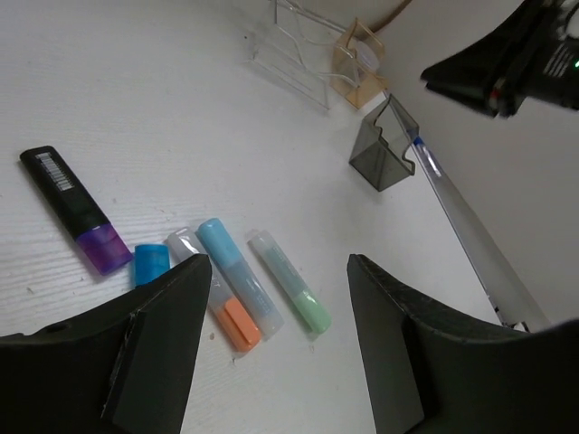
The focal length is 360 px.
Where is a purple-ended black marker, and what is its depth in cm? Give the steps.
Position in the image: (77, 210)
Opposite edges: (32, 149), (119, 268)
Span in pixels = sqrt((119 - 32)^2 + (268 - 149)^2) = 147 px
Actual span ≈ 10.6 cm
Depth = focal length * actual span / span in pixels = 360 * 10.6 / 147 = 26.0 cm
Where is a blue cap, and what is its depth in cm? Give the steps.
Position in the image: (151, 257)
Opposite edges: (135, 264), (169, 264)
Span in pixels = 169 - 135 = 34 px
Actual span ≈ 2.5 cm
Depth = focal length * actual span / span in pixels = 360 * 2.5 / 34 = 26.5 cm
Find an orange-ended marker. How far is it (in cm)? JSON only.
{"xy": [236, 321], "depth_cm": 29.2}
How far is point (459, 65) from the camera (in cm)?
37.4
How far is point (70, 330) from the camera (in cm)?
7.1
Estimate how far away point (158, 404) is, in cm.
9.4
